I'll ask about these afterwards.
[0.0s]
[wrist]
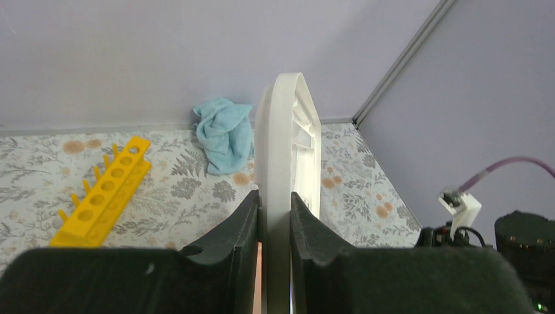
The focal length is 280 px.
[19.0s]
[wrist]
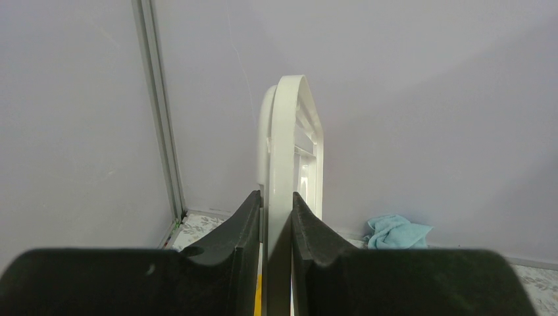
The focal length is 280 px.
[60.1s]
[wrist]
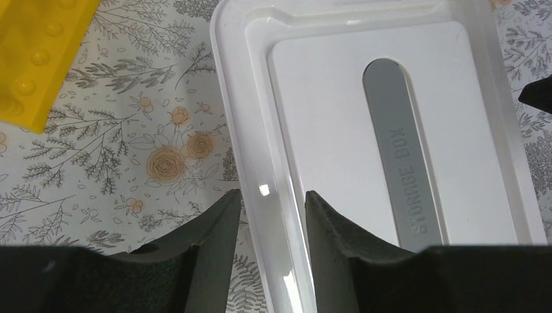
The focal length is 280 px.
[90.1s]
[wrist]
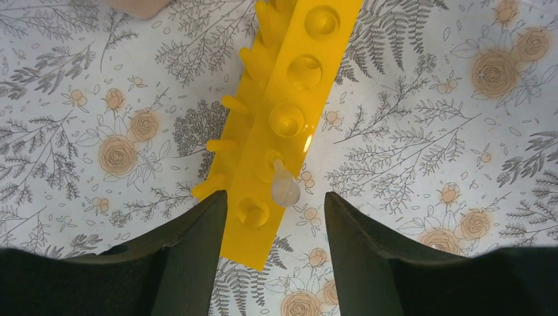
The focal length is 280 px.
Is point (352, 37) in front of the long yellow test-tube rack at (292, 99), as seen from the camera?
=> no
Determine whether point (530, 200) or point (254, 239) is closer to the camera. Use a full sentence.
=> Checking point (530, 200) against point (254, 239), the one with less depth is point (254, 239).
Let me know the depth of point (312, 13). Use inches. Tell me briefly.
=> The camera sees point (312, 13) at a depth of 6.9 inches.
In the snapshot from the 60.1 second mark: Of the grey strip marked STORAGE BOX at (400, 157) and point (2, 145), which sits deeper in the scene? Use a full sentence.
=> Of the pair the grey strip marked STORAGE BOX at (400, 157) and point (2, 145), the one farther out is point (2, 145).
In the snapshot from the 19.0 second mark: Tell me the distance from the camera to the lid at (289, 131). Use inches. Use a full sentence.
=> The camera sees the lid at (289, 131) at a depth of 4.6 inches.
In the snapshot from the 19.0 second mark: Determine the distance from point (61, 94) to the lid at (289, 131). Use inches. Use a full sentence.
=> The lid at (289, 131) lies at a distance from point (61, 94) of about 17.6 inches.
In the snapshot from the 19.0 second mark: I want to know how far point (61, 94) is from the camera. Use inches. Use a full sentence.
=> From the look of it, point (61, 94) is 16.2 inches from the camera.
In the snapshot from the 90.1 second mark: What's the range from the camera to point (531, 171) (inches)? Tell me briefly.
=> The range from the camera to point (531, 171) is 10.3 inches.
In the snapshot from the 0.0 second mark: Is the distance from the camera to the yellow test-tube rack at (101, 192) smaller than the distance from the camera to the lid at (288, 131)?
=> no
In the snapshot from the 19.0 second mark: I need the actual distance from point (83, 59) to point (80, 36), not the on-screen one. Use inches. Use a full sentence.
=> The actual distance between point (83, 59) and point (80, 36) is close to 1.3 inches.
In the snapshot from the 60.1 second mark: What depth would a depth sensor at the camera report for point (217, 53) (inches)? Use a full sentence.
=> From where the picture was taken, point (217, 53) is about 6.7 inches away.
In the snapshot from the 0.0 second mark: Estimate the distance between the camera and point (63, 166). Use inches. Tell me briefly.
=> Point (63, 166) sits 23.4 inches from the camera.
